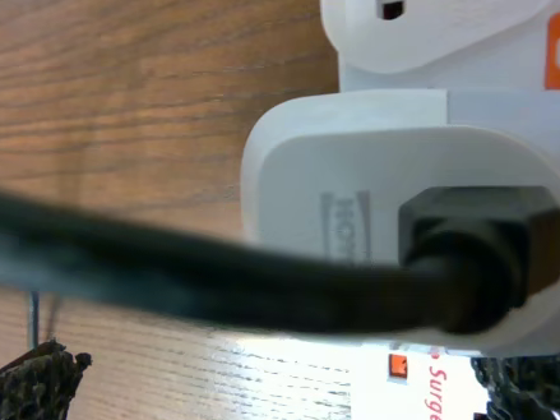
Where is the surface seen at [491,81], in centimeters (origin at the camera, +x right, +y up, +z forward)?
(4.4, 2.7, 8.8)

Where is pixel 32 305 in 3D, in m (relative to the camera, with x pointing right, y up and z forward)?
(-0.125, -0.048, 0.201)

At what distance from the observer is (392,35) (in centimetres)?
9.1

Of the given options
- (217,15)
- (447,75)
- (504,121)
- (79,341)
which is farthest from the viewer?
(79,341)

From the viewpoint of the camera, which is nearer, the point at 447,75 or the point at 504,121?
the point at 504,121

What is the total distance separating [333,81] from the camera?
0.128 m

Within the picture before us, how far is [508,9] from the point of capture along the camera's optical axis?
0.083 metres

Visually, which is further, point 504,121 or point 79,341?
point 79,341

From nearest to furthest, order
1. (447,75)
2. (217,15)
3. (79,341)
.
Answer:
(447,75) → (217,15) → (79,341)

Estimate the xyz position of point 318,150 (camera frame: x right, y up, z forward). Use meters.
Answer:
(0.007, 0.010, 0.072)

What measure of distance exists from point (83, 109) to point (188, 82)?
5.2 cm

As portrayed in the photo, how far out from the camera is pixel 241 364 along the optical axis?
0.528 ft

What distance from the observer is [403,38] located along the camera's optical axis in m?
0.091

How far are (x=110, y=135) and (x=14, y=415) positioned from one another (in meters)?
0.115

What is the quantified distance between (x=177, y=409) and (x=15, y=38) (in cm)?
17.7

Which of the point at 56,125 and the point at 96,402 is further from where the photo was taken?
the point at 96,402

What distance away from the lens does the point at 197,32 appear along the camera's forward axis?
142 millimetres

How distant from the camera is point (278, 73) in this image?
13.4cm

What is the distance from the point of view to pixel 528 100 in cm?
6.5

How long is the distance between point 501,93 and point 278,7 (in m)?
0.085

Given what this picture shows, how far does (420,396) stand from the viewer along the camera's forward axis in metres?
0.108

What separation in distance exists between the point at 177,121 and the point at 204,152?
0.051 ft

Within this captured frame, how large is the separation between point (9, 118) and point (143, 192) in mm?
81
